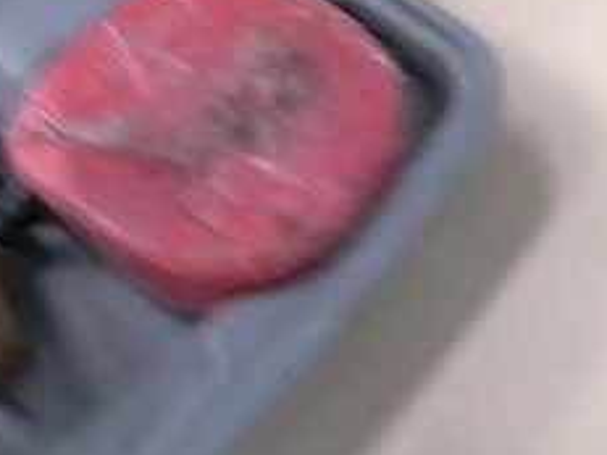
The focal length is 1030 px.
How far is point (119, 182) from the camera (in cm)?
16.8
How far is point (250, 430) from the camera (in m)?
0.16
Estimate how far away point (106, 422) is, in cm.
16.5
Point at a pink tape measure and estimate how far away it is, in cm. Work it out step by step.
Location: (216, 143)
Edge pixels: (104, 256), (327, 4)
Size in pixels = √((327 - 104)² + (256 - 4)²) = 337 px
Physical size ≈ 5.7 cm
Depth = focal length × physical size / size in pixels = 1030 × 5.7 / 337 = 17.4 cm
